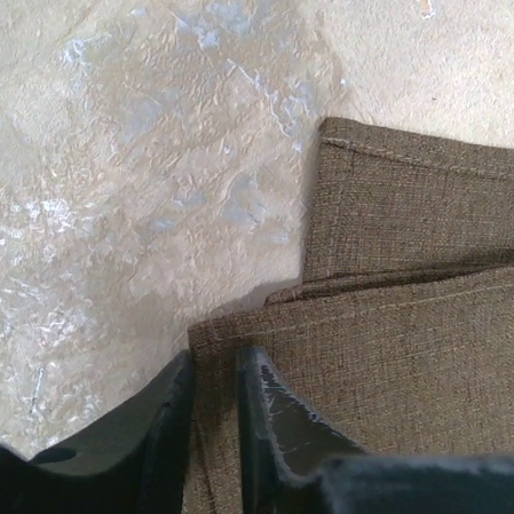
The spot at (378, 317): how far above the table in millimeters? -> 0mm
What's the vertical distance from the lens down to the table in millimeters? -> 148mm
